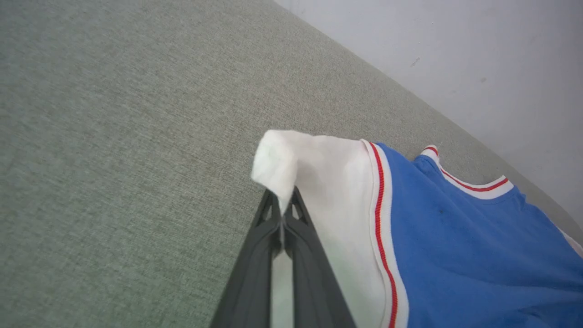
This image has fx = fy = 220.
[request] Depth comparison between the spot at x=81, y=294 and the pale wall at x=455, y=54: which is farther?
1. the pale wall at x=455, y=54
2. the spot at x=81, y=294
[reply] 1
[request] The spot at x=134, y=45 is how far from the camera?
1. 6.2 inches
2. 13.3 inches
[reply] 1
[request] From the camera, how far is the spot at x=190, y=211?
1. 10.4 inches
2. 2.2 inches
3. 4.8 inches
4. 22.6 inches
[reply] 3
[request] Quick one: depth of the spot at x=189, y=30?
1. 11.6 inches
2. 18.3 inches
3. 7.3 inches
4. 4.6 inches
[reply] 3
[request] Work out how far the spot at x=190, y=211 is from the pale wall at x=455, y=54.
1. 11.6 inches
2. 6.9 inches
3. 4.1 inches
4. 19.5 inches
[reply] 4
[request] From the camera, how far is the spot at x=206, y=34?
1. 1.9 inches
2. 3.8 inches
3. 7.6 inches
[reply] 3
